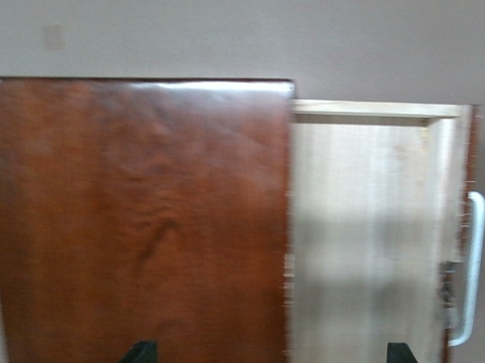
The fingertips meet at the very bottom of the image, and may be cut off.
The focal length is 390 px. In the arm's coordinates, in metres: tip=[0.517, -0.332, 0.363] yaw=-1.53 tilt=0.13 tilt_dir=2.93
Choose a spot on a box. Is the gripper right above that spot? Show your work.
Box: pixel (145, 240)
Where the gripper would land: (291, 238)
Gap right in the image ≈ -0.122 m
Gap up in the image ≈ -0.001 m
Image right, in the arm's axes = (cos(yaw), sin(yaw)) = (cos(-1.53), sin(-1.53)) = (0.041, -0.999)
Image up, in the arm's axes = (-sin(yaw), cos(yaw)) = (0.999, 0.041)
Move = gap right × image right + gap up × image up = -0.122 × (0.041, -0.999) + (-0.001) × (0.999, 0.041) = (-0.006, 0.122) m
New position = tip + move = (0.517, -0.332) + (-0.006, 0.122) = (0.511, -0.210) m
Distance to move = √((-0.006)² + 0.122²) = 0.122 m
Lined up (within 0.02 m)? 0.122 ≥ 0.02, so no
